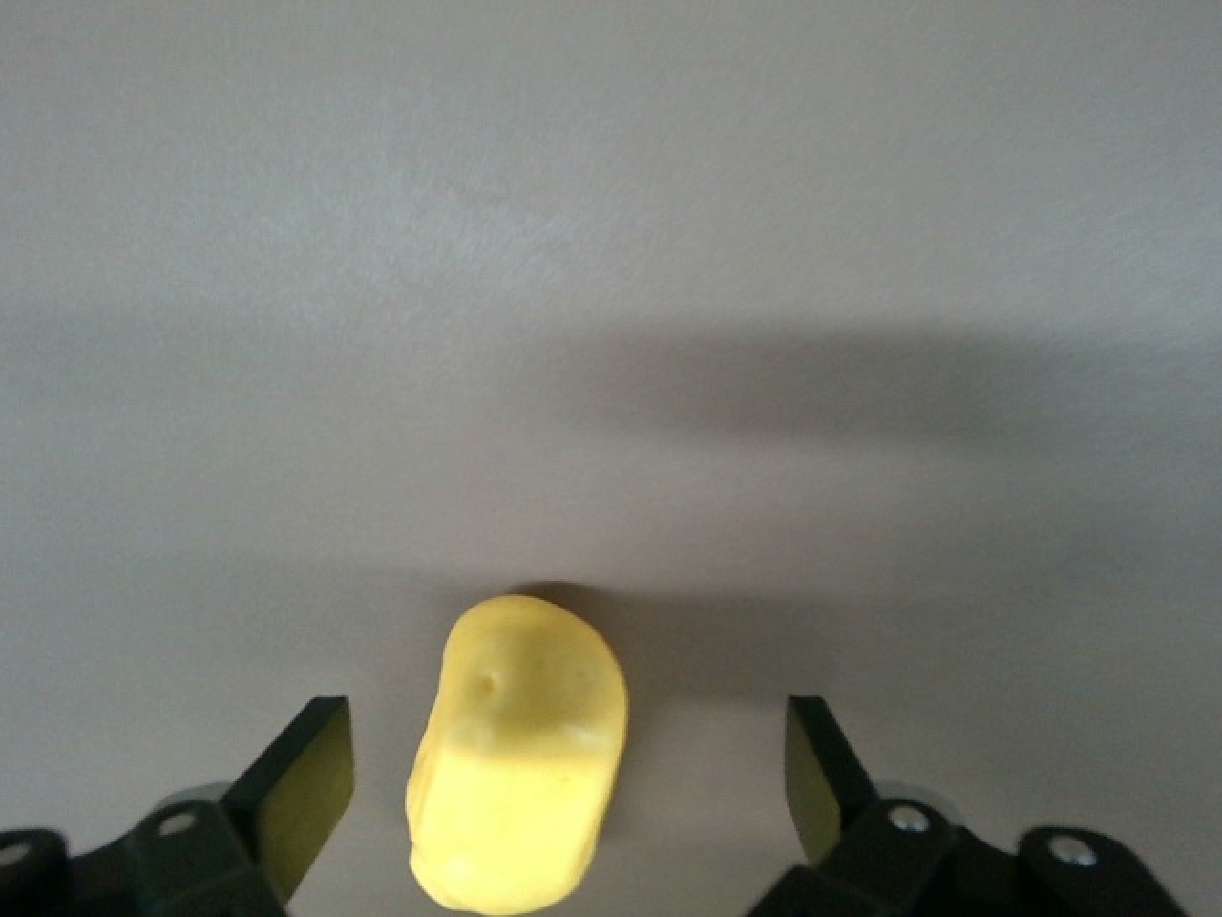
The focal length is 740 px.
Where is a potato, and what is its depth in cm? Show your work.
Position in the image: (520, 751)
Edge pixels: (424, 734), (614, 787)
Size in the image = √((614 − 424)² + (787 − 734)²) = 197 px
Real size ≈ 5.2 cm
Distance = focal length × real size ÷ size in the image = 740 × 5.2 ÷ 197 = 19.5 cm
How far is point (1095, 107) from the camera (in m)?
0.179
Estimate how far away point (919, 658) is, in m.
0.213
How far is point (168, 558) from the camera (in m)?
0.232
